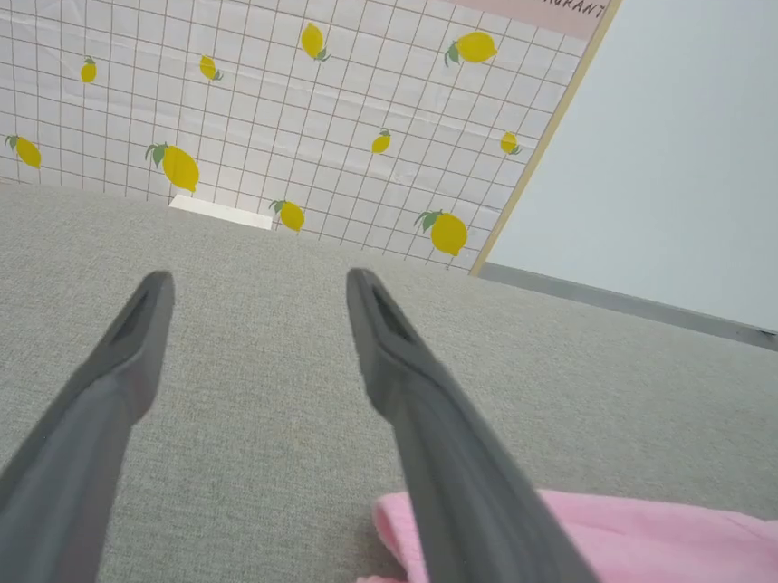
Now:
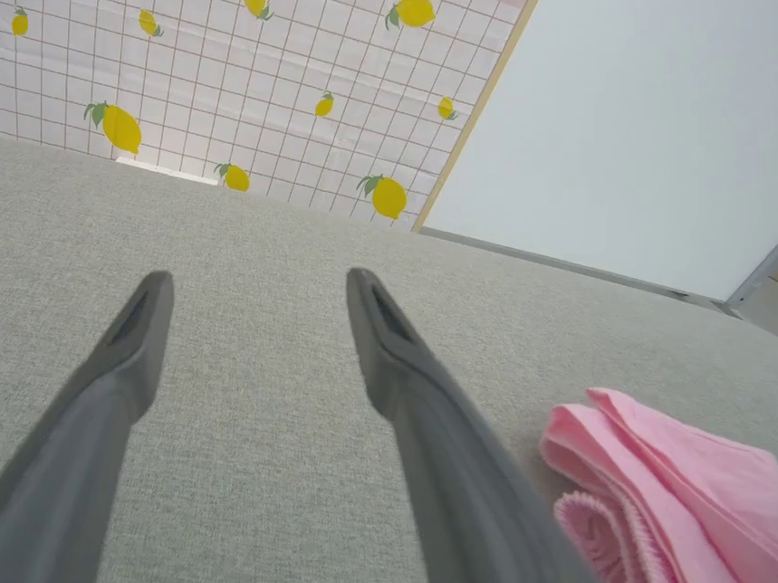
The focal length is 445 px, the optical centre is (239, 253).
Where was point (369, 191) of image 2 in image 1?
[427, 227]
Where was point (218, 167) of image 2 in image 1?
[273, 204]
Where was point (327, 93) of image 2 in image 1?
[384, 130]
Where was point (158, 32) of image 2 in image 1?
[218, 76]
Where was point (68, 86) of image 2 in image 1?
[131, 129]
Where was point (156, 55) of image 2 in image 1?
[215, 98]
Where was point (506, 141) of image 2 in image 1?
[573, 173]
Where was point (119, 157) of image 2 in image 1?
[177, 194]
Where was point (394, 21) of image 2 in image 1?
[454, 57]
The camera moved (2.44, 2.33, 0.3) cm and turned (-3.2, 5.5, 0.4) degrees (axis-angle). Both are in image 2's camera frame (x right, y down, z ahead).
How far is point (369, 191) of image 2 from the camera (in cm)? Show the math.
Match in image 1: (427, 227)
Lens distortion: small
Without the rotation = (427, 227) rotated by (3.2, -5.5, -0.4) degrees = (379, 202)
Shift in y = 202 - 191 = 11 px
Pixels from centre = 202 - 253 = -51 px
Depth = (focal length * move down - pixels from centre * move ahead) / shift = (445 * 2.33 - (-51) * 0.3) / 11 = (1036.85 - (-15.3)) / 11 = 1052.15 / 11 = 95.7 cm
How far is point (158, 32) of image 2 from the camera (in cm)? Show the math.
Match in image 1: (218, 76)
Lens distortion: small
Without the rotation = (218, 76) rotated by (3.2, -5.5, -0.4) degrees = (172, 45)
Shift in x = 172 - 158 = 14 px
Pixels from centre = 172 - 239 = -67 px
Depth = (focal length * move right - pixels from centre * move ahead) / shift = (445 * 2.44 - (-67) * 0.3) / 14 = (1085.8 - (-20.1)) / 14 = 1105.9 / 14 = 79.0 cm
